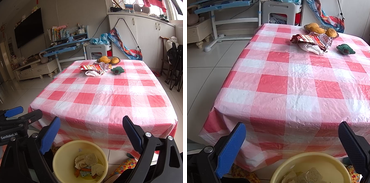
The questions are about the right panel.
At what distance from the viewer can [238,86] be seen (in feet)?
0.778

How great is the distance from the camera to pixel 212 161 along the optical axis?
67 mm

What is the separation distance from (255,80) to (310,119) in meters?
0.131

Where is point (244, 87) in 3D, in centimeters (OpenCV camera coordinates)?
(-6.5, -0.7, 23.7)

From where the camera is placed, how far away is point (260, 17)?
1.194 metres

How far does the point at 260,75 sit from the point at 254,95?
0.060 meters

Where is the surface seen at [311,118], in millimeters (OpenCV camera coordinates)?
(51, 42, 193)

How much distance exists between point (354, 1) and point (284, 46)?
49.82 inches

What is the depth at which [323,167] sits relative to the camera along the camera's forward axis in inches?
13.13

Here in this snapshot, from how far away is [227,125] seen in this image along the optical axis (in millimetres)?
212

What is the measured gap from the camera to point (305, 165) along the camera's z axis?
1.161 ft

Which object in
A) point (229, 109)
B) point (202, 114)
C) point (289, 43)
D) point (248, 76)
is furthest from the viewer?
point (202, 114)

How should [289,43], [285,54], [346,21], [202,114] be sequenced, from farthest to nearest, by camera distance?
[346,21] > [202,114] > [289,43] > [285,54]

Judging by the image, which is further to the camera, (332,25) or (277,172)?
(332,25)

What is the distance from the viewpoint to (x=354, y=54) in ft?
1.236

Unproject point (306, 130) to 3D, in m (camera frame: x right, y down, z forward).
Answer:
(0.046, 0.065, 0.201)

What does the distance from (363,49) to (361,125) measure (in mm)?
375

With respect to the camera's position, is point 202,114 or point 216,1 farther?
point 216,1

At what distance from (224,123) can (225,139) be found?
138mm

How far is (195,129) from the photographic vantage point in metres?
0.606

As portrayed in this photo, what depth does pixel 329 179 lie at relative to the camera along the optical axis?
330 mm

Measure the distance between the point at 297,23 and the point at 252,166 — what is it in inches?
51.64

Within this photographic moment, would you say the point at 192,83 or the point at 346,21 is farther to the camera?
the point at 346,21
